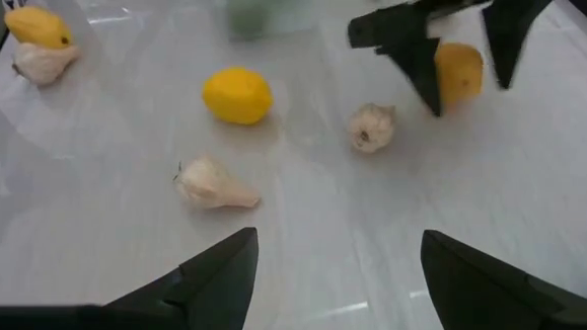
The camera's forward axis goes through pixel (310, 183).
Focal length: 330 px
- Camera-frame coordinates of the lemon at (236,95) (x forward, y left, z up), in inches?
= (11.5, 2.7, 3.1)
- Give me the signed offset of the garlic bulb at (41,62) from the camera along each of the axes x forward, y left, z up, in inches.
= (13.3, 11.0, 5.0)
